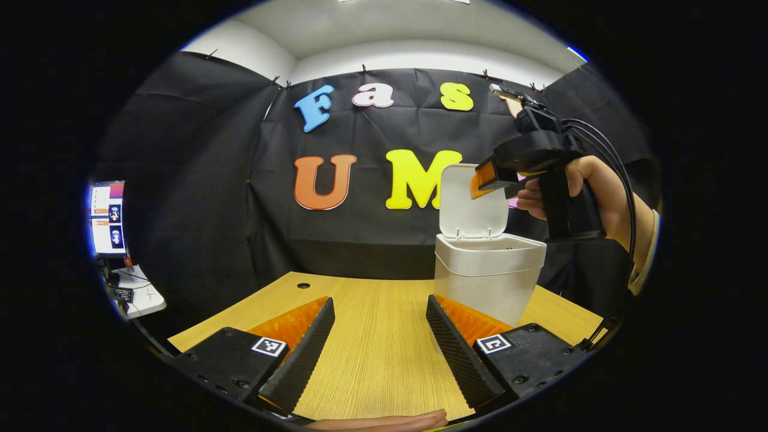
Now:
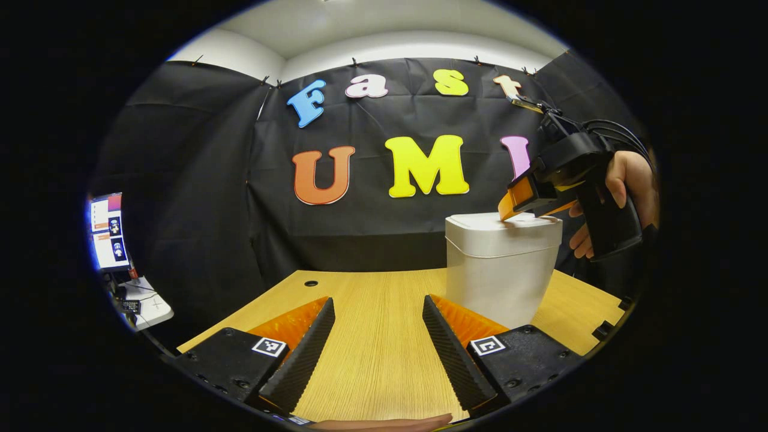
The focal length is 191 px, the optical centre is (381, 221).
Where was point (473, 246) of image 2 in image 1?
[458, 264]
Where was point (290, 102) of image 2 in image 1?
[297, 105]
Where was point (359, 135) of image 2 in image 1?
[362, 144]
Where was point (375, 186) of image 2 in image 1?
[373, 196]
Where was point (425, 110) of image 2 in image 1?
[428, 124]
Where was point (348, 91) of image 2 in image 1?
[355, 99]
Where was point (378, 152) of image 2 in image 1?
[379, 163]
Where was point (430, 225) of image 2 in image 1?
[423, 238]
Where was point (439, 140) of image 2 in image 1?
[439, 155]
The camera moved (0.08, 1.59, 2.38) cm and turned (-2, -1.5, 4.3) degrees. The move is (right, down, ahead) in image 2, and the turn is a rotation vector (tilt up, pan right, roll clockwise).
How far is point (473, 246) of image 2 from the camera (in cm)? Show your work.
In image 1: (458, 264)
Lens distortion: too large to triangulate
Depth: about 23.9 cm
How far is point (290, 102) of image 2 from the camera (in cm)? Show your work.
In image 1: (297, 105)
Lens distortion: too large to triangulate
Depth: about 72.8 cm
